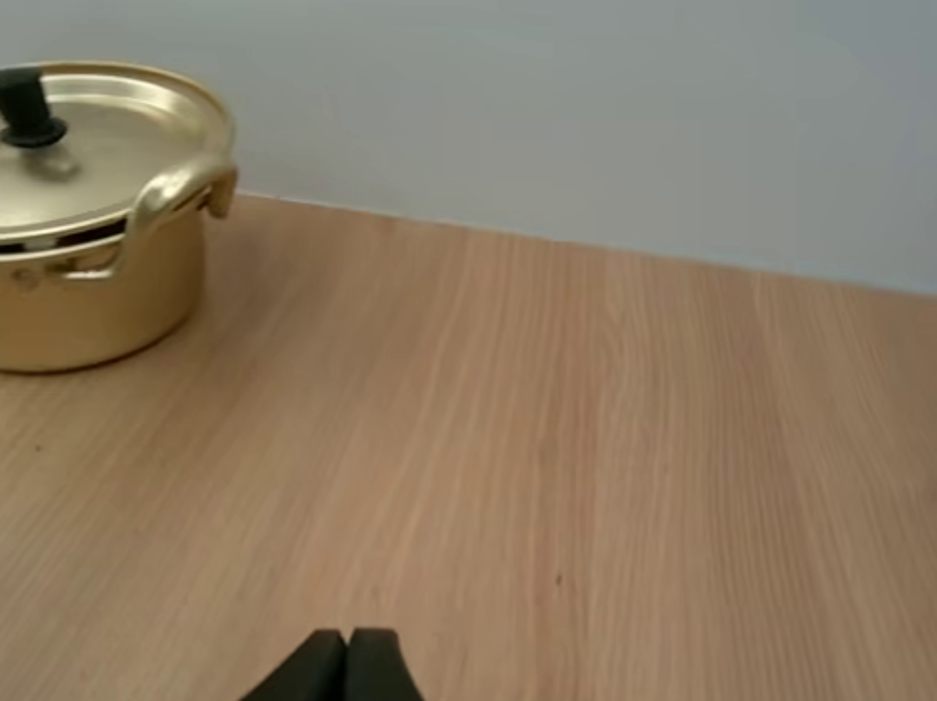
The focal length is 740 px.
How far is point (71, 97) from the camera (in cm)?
34.5
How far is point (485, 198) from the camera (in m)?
0.432
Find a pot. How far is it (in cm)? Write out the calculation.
Position in the image: (27, 202)
Opposite edges: (17, 369), (33, 69)
Apparent size = sqrt((33 - 17)**2 + (369 - 69)**2) = 300 px
True size ~ 12.2 cm
Distance from the camera = focal length * true size / apparent size = 740 * 12.2 / 300 = 30.1 cm
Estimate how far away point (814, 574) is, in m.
0.273
